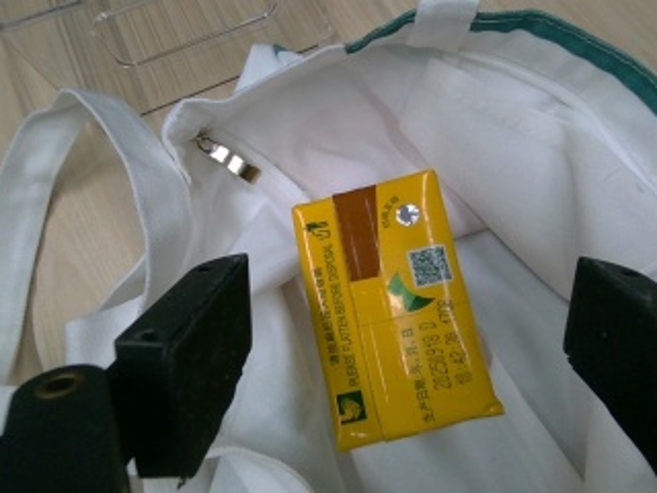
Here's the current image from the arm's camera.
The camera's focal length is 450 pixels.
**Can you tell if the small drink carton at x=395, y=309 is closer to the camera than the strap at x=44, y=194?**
yes

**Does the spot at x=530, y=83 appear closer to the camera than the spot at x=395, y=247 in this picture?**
no

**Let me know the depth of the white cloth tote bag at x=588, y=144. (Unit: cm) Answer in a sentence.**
The range from the camera to the white cloth tote bag at x=588, y=144 is 17.9cm.

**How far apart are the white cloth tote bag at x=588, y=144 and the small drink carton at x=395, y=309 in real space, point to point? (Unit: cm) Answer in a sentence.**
The white cloth tote bag at x=588, y=144 and the small drink carton at x=395, y=309 are 13.1cm apart.

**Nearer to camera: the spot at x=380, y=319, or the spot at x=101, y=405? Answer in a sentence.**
For the spot at x=380, y=319 versus the spot at x=101, y=405, closer to the camera is the spot at x=101, y=405.

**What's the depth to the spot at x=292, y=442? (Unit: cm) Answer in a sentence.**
The spot at x=292, y=442 lies at roughly 17.6cm from the camera.

